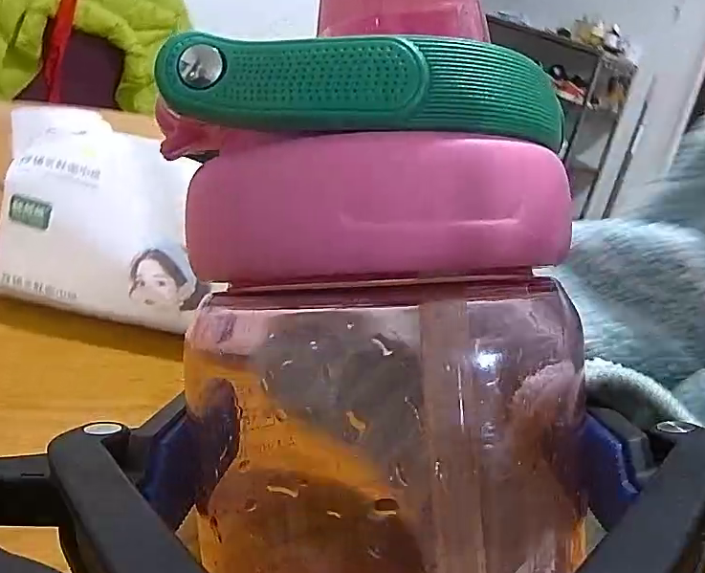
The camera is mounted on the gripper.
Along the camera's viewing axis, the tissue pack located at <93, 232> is 0.320 metres out.
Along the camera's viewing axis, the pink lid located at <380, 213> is 0.101 metres out.
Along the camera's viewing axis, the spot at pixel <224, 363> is 0.112 metres out.
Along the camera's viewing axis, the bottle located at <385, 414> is 0.105 metres out.
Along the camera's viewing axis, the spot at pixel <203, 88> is 0.103 metres out.
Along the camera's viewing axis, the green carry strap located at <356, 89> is 0.099 metres out.
